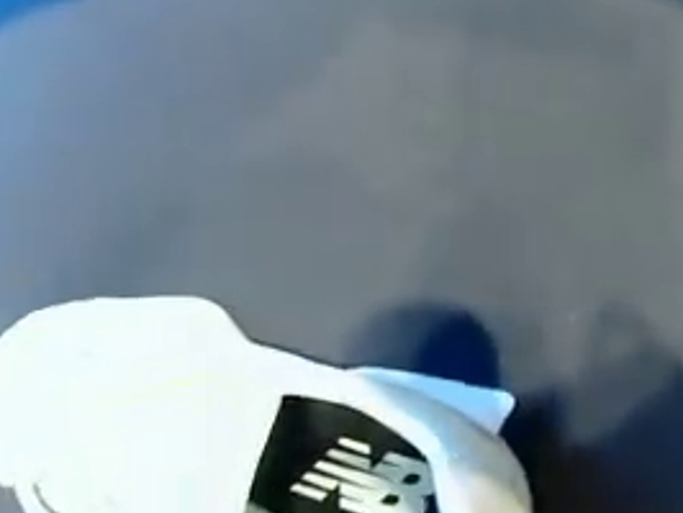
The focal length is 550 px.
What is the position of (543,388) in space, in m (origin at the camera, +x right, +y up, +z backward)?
(0.090, -0.060, -0.228)

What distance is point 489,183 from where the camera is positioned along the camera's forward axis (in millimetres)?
257

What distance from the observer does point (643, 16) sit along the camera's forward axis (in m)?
0.260

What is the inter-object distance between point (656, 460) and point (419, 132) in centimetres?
20.0

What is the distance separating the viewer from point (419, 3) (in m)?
0.292

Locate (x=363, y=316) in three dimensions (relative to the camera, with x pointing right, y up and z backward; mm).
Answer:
(10, -28, -257)

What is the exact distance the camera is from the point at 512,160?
0.842 feet

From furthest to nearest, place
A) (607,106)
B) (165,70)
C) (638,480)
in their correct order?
(165,70) > (607,106) > (638,480)

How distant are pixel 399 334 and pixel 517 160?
103mm

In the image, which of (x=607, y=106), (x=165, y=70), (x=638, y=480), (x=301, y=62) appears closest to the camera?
(x=638, y=480)

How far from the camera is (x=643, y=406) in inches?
8.44

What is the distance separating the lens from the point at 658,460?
20.6 centimetres

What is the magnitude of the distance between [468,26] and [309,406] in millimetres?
216

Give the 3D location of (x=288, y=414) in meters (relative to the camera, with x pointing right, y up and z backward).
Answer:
(-0.024, -0.064, -0.218)

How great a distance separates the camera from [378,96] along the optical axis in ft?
0.926

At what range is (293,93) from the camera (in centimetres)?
29.5

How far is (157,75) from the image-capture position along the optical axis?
1.068 feet

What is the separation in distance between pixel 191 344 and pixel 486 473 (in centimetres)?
17.2

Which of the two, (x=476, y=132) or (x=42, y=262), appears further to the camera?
(x=42, y=262)

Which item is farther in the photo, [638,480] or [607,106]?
[607,106]

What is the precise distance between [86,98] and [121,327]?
0.550 feet

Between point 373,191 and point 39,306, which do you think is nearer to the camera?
point 373,191

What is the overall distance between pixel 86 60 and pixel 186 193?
0.161 m
